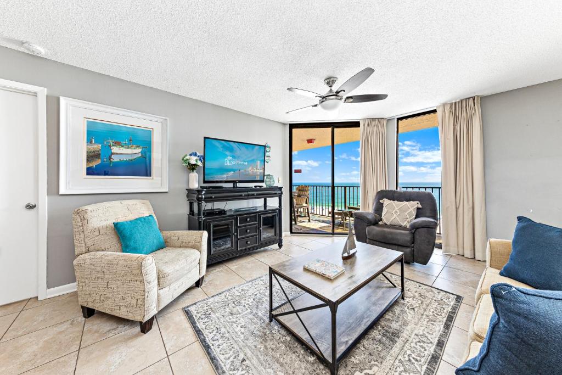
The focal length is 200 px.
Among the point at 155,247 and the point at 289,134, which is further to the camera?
the point at 289,134

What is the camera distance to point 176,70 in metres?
2.30

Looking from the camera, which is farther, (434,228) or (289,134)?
(289,134)

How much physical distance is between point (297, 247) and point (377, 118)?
2.96m

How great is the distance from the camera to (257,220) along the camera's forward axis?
3.23 metres

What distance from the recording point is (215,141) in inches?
124

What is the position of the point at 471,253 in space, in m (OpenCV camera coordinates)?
(2.86, 0.99, 3.07)

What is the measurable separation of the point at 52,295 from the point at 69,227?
0.69 m

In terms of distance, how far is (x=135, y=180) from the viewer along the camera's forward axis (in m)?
2.59

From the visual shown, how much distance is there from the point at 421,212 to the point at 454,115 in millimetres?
1642

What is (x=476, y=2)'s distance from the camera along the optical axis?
143 centimetres

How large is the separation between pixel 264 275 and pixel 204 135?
222 cm

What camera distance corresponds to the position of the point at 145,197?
2672 millimetres

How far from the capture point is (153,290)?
1.61 m

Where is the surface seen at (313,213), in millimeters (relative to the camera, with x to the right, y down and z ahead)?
(1014, 818, 6359)

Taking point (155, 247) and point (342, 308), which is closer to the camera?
point (342, 308)

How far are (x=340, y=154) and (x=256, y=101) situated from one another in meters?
3.16

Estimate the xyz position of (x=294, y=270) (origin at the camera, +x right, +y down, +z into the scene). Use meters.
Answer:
(0.11, 0.67, 1.63)

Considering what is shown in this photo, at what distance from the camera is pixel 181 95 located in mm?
2953

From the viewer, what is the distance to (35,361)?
1.34 metres

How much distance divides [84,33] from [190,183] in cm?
176

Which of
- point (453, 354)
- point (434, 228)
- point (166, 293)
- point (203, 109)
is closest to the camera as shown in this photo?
point (453, 354)

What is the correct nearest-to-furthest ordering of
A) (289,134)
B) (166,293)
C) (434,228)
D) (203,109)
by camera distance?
(166,293) → (434,228) → (203,109) → (289,134)
